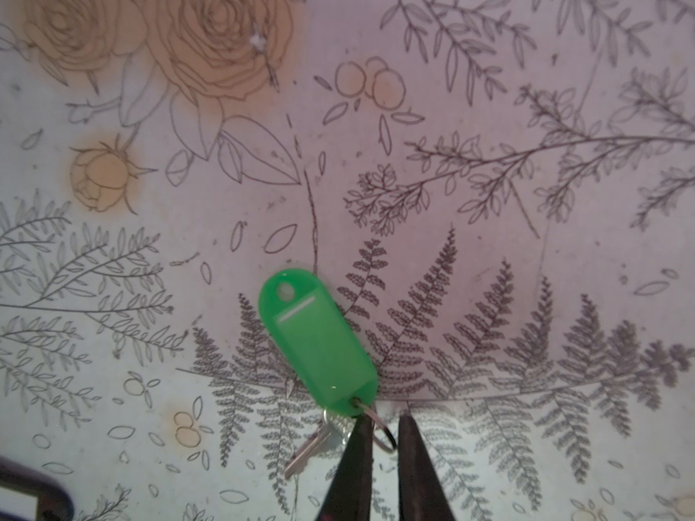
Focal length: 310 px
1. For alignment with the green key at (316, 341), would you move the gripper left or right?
left
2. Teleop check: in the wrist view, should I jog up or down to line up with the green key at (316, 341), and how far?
0.9 inches up
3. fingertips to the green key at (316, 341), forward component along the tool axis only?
0.5 inches
